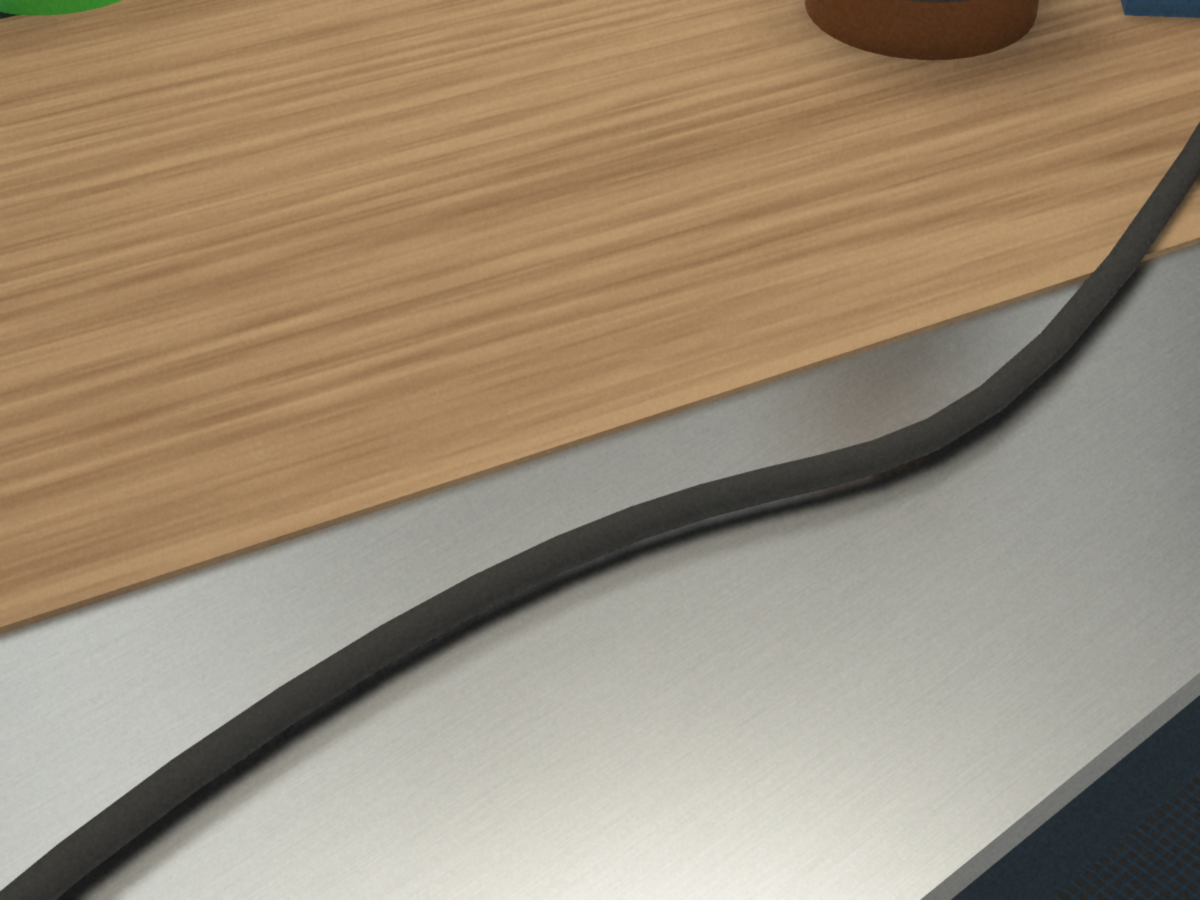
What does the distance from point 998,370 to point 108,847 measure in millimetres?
179

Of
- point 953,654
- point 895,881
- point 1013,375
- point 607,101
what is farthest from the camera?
point 607,101

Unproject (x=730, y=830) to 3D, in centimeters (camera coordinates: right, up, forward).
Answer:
(1.9, -5.5, 27.3)

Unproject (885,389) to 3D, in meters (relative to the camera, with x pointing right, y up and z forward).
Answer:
(0.054, 0.011, 0.352)

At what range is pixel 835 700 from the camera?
29.2 centimetres

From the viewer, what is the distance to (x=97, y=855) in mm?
264

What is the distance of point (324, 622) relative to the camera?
1.005 feet

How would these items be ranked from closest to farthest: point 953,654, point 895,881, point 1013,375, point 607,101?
point 895,881, point 953,654, point 1013,375, point 607,101

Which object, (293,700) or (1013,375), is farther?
(1013,375)

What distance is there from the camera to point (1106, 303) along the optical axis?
0.37 metres

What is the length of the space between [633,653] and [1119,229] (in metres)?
0.16

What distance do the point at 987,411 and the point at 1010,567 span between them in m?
0.04

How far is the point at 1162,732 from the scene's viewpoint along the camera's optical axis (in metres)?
0.29

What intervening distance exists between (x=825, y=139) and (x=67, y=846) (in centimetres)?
23.7

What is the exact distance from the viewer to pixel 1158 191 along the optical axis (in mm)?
391

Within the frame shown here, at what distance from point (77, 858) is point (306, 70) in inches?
9.33

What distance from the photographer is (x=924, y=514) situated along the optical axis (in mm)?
325

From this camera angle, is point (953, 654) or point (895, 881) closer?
point (895, 881)

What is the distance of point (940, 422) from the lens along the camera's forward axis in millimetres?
333

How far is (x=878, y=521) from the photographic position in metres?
0.32

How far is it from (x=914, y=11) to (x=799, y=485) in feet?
0.54

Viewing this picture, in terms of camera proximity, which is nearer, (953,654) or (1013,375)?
(953,654)

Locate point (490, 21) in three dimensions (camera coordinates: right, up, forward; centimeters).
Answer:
(-2.7, 10.6, 46.6)
